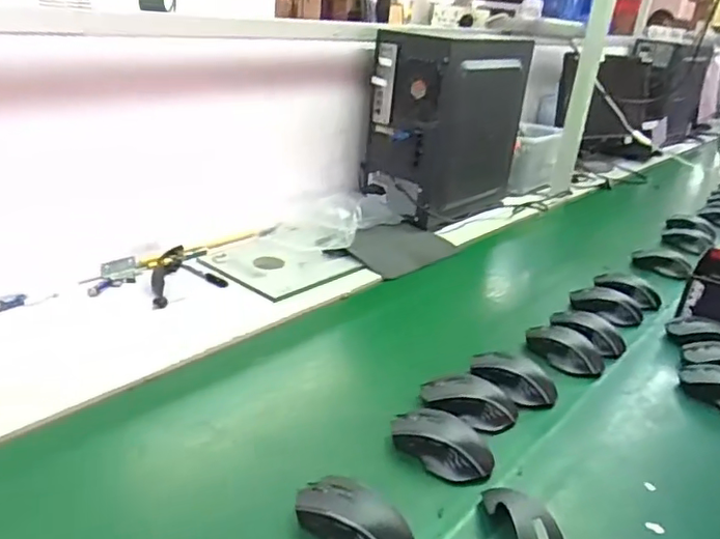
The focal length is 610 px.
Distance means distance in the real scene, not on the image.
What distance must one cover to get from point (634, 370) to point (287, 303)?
525 millimetres

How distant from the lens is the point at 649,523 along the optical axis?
0.61 metres

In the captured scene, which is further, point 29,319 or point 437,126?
point 437,126

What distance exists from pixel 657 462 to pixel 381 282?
20.57 inches

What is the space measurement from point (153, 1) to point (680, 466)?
1.06 metres

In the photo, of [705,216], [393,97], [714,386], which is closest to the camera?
[714,386]

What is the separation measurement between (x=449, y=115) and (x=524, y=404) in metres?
0.63

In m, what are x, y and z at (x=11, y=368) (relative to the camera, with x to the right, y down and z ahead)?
(-0.450, 0.128, 0.791)

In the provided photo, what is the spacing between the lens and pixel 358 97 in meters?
1.28

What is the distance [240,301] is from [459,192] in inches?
22.43

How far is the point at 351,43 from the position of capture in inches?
48.10

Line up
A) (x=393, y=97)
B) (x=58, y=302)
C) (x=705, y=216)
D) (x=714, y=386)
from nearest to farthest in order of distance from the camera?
(x=714, y=386)
(x=58, y=302)
(x=393, y=97)
(x=705, y=216)

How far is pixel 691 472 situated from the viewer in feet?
2.23

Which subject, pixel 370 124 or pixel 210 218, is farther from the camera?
pixel 370 124

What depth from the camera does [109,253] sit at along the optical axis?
1.01 m

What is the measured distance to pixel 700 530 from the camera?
60.6 centimetres

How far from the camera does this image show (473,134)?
4.179 ft

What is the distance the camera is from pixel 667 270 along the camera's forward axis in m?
1.25

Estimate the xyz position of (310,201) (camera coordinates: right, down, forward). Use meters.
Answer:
(-0.098, -0.136, 1.222)

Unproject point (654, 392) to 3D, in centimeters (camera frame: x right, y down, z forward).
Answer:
(40.2, 16.8, 83.5)

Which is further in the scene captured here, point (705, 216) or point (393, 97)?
point (705, 216)

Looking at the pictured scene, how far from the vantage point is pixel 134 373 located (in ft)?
2.70

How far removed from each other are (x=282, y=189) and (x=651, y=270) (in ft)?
2.58
